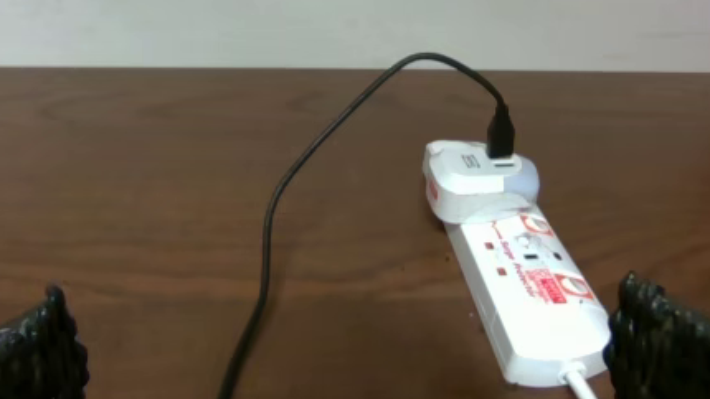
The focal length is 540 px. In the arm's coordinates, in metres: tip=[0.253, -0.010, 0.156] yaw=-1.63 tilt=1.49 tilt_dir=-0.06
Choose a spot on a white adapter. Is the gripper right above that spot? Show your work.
White adapter: pixel (473, 173)
Where the gripper would land: below the image
Error right in the image ≈ 0.091 m
Error up in the image ≈ 0.229 m
Image right, in the arm's axes = (cos(yaw), sin(yaw)) = (cos(-1.63), sin(-1.63)) = (-0.059, -0.998)
Image up, in the arm's axes = (-sin(yaw), cos(yaw)) = (0.998, -0.059)
Move = error right × image right + error up × image up = 0.091 × (-0.059, -0.998) + 0.229 × (0.998, -0.059) = (0.223, -0.104) m
Target = tip + move = (0.253, -0.010) + (0.223, -0.104) = (0.476, -0.114) m
Distance to move = √(0.223² + (-0.104)²) = 0.246 m
Lined up (within 0.02 m)? 0.246 ≥ 0.02, so no
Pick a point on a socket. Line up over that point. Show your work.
Socket: pixel (520, 276)
Where the gripper would land: below the image
Error right in the image ≈ 0.111 m
Error up in the image ≈ 0.171 m
Image right, in the arm's axes = (cos(yaw), sin(yaw)) = (cos(-1.63), sin(-1.63)) = (-0.059, -0.998)
Image up, in the arm's axes = (-sin(yaw), cos(yaw)) = (0.998, -0.059)
Move = error right × image right + error up × image up = 0.111 × (-0.059, -0.998) + 0.171 × (0.998, -0.059) = (0.164, -0.121) m
Target = tip + move = (0.253, -0.010) + (0.164, -0.121) = (0.417, -0.131) m
Distance to move = √(0.164² + (-0.121)²) = 0.204 m
Lined up to begin with (within 0.02 m)? 0.204 ≥ 0.02, so no
